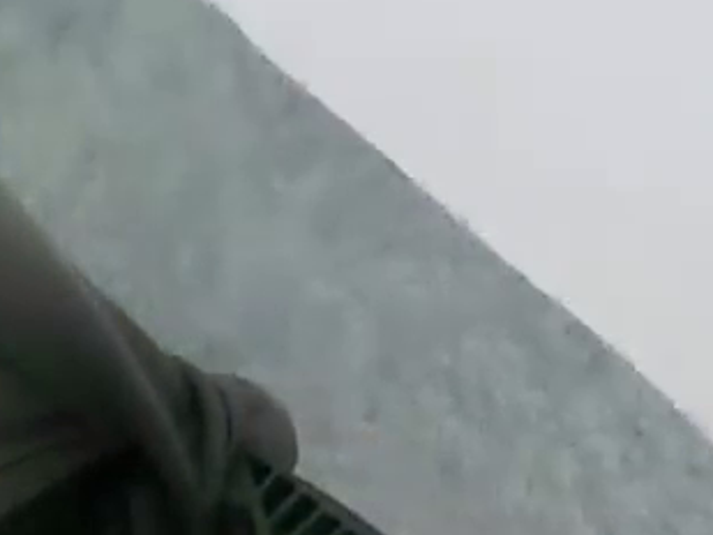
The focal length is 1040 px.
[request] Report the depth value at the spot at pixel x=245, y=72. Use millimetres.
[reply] 350 millimetres
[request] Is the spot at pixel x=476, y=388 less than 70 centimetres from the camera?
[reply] yes
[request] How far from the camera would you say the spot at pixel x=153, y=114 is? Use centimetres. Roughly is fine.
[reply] 32 centimetres
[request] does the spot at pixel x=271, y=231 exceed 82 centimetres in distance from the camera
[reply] no
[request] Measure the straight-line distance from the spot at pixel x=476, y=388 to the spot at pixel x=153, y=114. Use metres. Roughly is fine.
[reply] 0.15 metres
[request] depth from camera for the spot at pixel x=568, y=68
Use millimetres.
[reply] 336 millimetres
